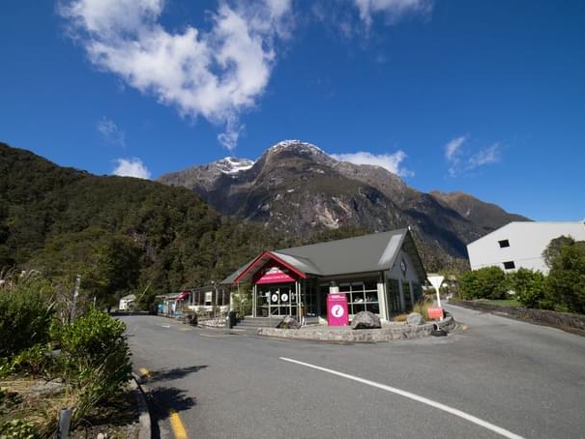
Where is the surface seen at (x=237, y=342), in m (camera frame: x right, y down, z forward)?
(-2.23, 4.98, 12.26)

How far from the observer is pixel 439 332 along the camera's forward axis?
1253 centimetres

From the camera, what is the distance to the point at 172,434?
3968 mm

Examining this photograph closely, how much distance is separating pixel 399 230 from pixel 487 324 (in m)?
8.42

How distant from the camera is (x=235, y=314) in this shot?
808 inches

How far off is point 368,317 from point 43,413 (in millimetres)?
12150

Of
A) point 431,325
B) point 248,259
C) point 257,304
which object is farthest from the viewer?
point 248,259

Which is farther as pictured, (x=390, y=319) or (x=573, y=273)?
(x=390, y=319)

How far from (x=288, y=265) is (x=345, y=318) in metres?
4.43

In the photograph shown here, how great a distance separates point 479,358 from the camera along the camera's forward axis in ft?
26.5

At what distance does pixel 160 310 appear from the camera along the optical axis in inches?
1991

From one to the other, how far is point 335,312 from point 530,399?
456 inches

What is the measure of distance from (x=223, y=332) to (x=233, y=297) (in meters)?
6.62

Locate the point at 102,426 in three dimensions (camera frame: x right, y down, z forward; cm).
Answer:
(-248, 271, 390)

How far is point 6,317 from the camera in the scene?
17.0 feet

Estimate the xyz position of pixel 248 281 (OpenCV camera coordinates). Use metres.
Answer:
(-3.21, 4.51, 21.87)

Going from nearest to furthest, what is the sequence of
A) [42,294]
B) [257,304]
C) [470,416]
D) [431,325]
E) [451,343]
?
[470,416] < [42,294] < [451,343] < [431,325] < [257,304]

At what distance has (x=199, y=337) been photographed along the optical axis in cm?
1427

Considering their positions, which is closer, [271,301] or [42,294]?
[42,294]

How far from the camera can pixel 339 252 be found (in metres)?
22.1

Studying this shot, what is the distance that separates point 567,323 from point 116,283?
7053cm

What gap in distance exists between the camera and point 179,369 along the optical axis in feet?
25.1
